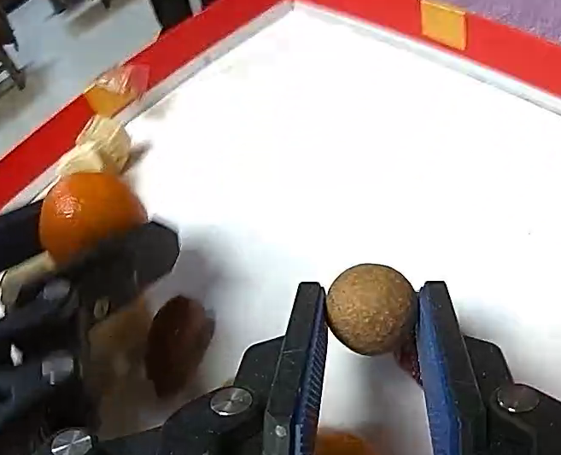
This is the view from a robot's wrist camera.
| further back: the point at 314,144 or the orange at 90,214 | The point at 314,144 |
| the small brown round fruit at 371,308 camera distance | 11.0 centimetres |
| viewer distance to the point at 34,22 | 311.1 centimetres |
